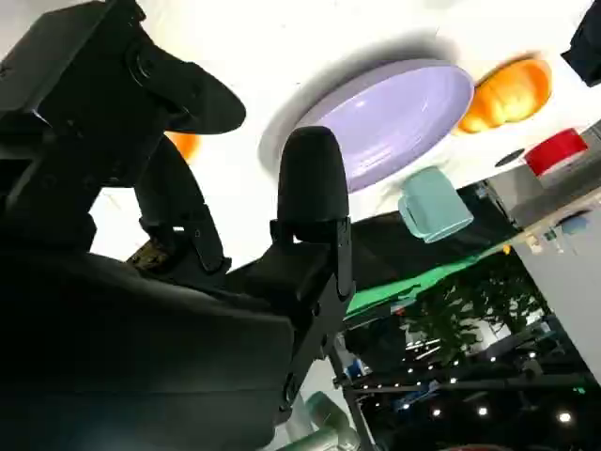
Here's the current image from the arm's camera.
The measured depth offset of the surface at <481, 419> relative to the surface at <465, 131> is thirteen feet.
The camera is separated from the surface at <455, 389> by fifteen feet.
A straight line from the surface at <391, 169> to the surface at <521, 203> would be six feet long.
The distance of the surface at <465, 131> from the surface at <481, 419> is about seventeen feet.
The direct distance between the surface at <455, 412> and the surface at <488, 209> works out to fifteen feet.
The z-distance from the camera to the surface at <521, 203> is seven feet.
